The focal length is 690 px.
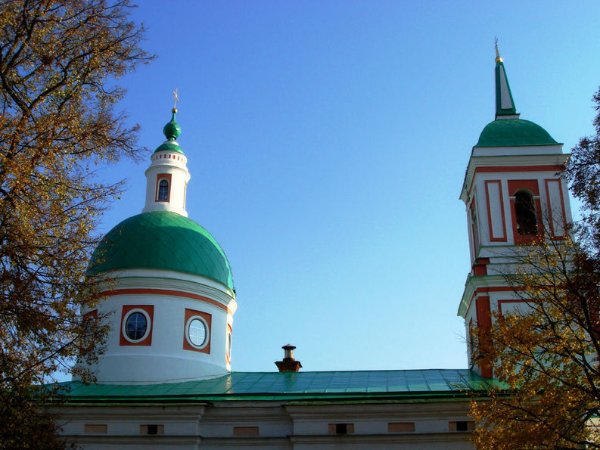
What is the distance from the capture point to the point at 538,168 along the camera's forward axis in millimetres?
23624

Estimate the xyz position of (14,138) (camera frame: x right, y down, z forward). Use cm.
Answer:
(-496, -151, 1202)

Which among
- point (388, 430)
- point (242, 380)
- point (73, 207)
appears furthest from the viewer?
point (242, 380)

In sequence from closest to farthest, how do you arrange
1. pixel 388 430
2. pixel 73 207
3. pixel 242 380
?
pixel 73 207, pixel 388 430, pixel 242 380

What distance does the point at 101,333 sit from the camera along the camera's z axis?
495 inches

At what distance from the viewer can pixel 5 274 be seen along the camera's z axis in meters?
11.6

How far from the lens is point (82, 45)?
13.7 meters

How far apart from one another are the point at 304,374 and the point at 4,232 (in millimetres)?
12832

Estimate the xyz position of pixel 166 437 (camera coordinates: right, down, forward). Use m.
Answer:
(-3.69, 5.89, 19.04)

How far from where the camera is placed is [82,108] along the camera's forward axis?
13844 millimetres

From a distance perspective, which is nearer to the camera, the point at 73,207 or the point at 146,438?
the point at 73,207

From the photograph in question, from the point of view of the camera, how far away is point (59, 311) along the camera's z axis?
1183cm

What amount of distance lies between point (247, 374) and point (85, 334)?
1156cm

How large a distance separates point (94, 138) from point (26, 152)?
4.67 ft

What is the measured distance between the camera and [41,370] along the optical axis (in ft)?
38.8

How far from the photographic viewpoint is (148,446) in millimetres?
19081

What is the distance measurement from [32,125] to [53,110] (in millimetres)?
760

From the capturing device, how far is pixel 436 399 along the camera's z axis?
18.6 metres

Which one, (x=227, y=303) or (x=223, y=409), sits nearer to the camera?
(x=223, y=409)

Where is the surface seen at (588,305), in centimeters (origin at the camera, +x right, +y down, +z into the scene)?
(521, 146, 1232)

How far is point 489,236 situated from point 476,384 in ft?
17.4

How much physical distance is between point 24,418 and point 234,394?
8865 millimetres

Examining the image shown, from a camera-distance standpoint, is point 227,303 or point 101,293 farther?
point 227,303
